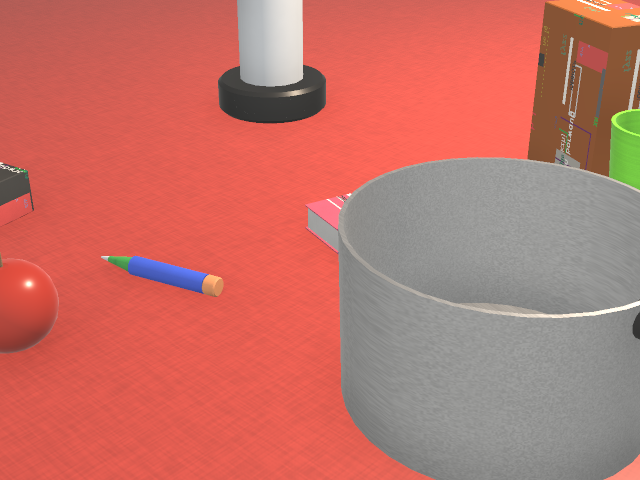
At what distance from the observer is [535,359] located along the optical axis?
44.6 cm

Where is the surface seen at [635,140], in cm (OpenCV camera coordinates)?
(23.7, -7.5, 68.2)

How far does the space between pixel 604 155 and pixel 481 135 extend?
0.20m

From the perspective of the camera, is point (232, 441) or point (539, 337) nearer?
point (539, 337)

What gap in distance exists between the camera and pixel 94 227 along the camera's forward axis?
30.43 inches

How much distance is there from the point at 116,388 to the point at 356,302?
0.580ft

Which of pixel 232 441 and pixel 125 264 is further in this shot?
pixel 125 264

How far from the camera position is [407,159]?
2.969ft

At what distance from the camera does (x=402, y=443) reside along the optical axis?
0.51m

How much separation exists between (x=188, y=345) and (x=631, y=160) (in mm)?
360

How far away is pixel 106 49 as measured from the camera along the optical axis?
125.3 cm

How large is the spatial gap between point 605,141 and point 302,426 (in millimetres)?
394

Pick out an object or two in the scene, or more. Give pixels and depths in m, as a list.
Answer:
- marker (169, 274): 0.678 m

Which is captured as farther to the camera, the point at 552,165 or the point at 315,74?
the point at 315,74

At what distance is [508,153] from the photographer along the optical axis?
0.92 m

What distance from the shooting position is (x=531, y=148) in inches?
33.92

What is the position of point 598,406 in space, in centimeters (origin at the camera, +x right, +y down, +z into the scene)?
(14.3, 8.6, 46.8)

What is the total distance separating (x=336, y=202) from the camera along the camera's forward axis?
30.12 inches
